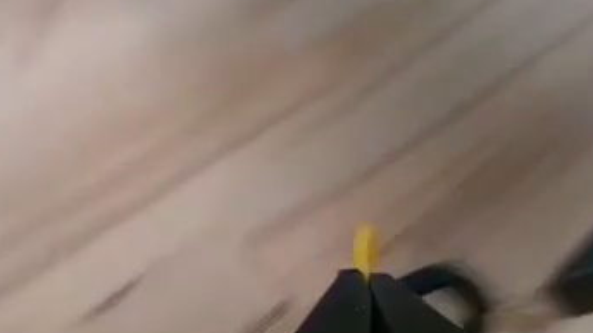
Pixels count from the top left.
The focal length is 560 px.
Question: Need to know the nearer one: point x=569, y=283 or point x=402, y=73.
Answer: point x=569, y=283

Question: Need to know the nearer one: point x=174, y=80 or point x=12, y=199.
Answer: point x=12, y=199

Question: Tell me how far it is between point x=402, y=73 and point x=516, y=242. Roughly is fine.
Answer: ~92 millimeters

